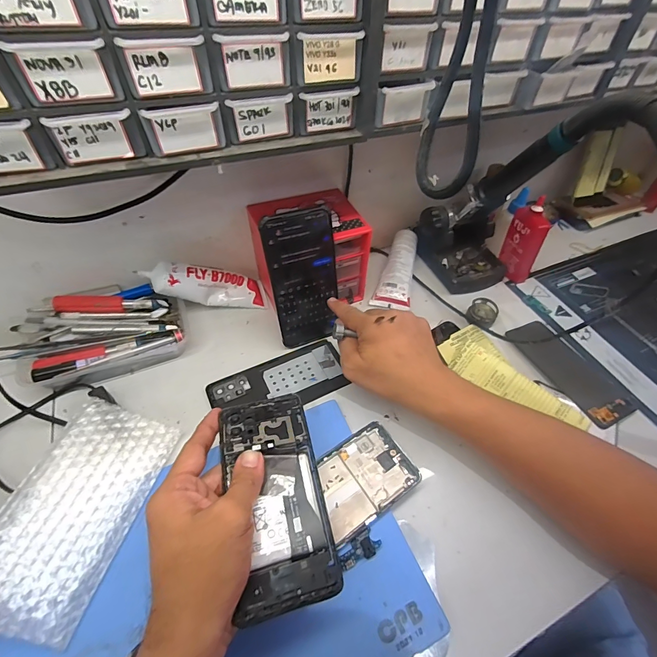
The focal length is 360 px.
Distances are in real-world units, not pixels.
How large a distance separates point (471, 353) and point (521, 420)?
0.11 metres

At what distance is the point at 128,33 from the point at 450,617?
468mm

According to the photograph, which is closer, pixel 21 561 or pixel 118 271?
pixel 21 561

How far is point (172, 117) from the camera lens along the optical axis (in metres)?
0.25

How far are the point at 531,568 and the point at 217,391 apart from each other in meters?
0.35

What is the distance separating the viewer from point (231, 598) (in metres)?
0.22

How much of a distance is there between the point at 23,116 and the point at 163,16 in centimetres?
10.3

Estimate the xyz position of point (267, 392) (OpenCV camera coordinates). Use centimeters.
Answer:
(-6.8, 7.3, 41.4)

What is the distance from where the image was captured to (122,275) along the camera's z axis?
1.487 feet

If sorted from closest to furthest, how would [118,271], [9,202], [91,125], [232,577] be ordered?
[232,577] → [91,125] → [9,202] → [118,271]

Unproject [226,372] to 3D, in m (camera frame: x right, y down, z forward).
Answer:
(-0.120, 0.053, 0.436)

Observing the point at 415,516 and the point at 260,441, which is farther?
the point at 415,516

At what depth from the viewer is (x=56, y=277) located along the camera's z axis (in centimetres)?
43.1

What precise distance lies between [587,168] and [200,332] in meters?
0.70

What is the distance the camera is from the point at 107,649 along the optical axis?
275 millimetres

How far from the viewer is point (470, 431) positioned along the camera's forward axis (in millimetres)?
318

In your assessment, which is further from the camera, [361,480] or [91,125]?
[361,480]

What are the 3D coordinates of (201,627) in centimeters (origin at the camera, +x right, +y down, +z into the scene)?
(-7.1, 17.1, 20.9)

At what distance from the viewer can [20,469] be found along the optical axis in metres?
0.34

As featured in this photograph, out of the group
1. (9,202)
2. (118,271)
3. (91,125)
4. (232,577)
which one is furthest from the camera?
(118,271)

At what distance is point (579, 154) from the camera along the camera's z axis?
59.8 cm

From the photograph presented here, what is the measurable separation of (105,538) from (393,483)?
0.811 feet

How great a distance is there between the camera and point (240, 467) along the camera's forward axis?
0.933 ft
